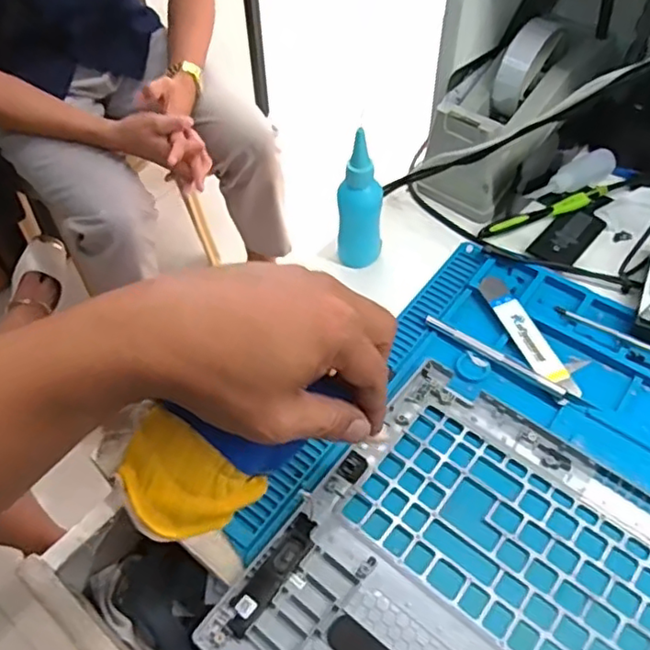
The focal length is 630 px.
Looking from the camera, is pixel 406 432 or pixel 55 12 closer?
pixel 406 432

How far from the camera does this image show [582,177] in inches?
22.07

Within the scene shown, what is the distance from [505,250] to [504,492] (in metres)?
0.212

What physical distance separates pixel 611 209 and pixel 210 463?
42.4cm

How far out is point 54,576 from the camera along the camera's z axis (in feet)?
1.325

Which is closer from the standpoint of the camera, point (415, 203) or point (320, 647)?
point (320, 647)

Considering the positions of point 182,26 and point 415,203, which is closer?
point 415,203

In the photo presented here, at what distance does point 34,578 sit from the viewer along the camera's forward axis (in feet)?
1.307

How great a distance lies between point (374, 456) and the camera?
41.4 cm

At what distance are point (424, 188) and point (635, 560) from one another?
1.120 feet

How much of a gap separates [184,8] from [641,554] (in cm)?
100.3

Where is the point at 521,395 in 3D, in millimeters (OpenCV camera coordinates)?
(138, 50, 441)

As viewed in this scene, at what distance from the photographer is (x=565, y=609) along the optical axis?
0.359 meters

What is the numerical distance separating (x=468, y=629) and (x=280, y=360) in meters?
0.198

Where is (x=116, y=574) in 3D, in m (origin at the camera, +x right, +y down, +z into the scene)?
(-0.154, 0.184, 0.461)

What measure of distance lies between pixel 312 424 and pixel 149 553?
0.765 feet

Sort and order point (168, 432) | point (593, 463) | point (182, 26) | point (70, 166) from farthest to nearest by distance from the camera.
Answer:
1. point (182, 26)
2. point (70, 166)
3. point (593, 463)
4. point (168, 432)

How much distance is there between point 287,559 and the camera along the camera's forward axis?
0.369 m

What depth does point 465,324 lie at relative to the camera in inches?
18.82

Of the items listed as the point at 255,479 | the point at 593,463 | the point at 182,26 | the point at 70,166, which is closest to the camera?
the point at 255,479

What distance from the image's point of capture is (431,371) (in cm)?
44.8

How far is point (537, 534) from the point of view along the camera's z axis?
15.10 inches

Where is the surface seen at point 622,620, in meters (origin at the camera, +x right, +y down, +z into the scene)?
(0.169, 0.167, 0.354)
